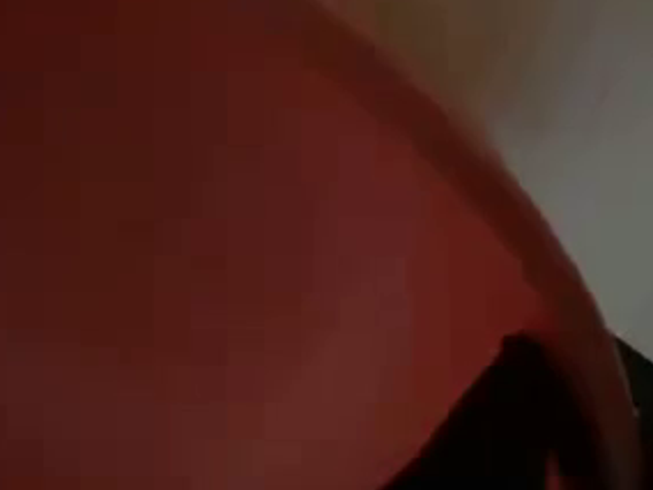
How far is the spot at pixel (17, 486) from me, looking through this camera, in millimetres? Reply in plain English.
The camera is separated from the spot at pixel (17, 486) by 160 mm.
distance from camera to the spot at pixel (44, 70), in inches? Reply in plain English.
Looking through the camera, the spot at pixel (44, 70) is about 4.7 in away.
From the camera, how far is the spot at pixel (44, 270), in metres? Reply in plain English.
Relative to the camera, the spot at pixel (44, 270) sits at a depth of 0.142 m.
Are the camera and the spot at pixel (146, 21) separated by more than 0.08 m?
Yes.
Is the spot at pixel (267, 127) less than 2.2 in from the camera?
No.
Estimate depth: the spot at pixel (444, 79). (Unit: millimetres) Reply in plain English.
The estimated depth of the spot at pixel (444, 79) from the camera is 118 mm.
